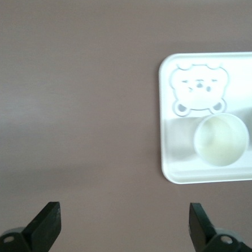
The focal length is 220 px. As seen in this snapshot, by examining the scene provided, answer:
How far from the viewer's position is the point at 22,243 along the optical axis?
10.7 cm

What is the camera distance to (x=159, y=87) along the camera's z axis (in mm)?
374

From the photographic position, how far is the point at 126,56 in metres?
0.37

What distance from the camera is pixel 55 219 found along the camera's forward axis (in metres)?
0.15

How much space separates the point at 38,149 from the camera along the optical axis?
0.39 meters

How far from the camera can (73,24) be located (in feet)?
1.21

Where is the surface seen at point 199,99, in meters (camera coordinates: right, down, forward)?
(0.127, -0.046, 0.373)

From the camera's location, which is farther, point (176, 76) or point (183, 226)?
point (183, 226)

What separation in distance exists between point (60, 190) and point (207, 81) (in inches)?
12.59

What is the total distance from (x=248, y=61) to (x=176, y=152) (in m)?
0.20

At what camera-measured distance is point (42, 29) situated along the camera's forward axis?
1.217 feet

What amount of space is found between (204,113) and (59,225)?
0.30 meters

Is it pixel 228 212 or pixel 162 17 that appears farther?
pixel 228 212

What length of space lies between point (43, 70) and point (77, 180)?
0.645 ft

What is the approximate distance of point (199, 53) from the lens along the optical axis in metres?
0.36

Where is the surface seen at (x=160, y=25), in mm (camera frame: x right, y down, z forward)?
(58, -169, 367)

